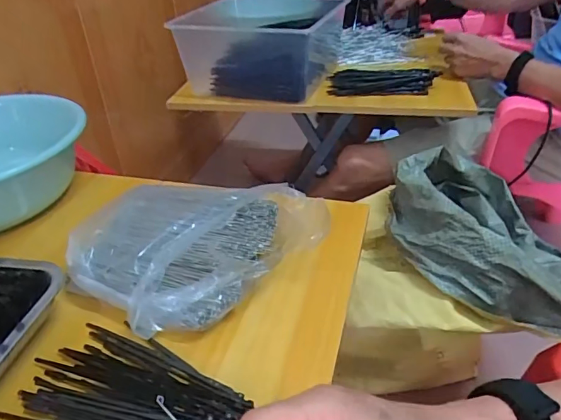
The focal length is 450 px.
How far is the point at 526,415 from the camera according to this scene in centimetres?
25.3

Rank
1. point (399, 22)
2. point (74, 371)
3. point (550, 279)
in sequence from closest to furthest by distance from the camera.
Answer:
point (74, 371)
point (550, 279)
point (399, 22)

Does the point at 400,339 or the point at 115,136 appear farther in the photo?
the point at 115,136

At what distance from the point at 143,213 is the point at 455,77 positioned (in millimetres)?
697

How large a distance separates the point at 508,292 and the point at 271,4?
0.699 m

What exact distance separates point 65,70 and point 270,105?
492mm

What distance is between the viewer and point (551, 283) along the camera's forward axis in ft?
1.892

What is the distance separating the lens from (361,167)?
36.11 inches

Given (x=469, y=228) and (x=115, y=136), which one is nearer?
(x=469, y=228)

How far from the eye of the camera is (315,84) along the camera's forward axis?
888 millimetres

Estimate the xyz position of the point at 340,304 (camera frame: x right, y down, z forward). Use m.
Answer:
(0.058, 0.092, 0.445)

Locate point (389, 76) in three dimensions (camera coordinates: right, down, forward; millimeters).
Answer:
(213, -262, 885)

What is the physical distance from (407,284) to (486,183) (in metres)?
0.323

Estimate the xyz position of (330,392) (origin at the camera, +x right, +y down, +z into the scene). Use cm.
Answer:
(2.7, 9.9, 24.8)

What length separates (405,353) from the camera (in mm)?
692

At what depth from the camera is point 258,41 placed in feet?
2.450

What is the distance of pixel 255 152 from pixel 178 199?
1028mm

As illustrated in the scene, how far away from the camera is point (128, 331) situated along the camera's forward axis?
0.421 meters

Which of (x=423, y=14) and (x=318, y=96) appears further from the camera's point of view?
(x=423, y=14)

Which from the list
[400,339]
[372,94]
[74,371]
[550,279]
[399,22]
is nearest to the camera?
[74,371]

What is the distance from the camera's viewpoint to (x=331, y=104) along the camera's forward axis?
0.839m

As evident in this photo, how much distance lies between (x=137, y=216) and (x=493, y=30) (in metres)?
1.747

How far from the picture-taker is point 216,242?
47.8 centimetres
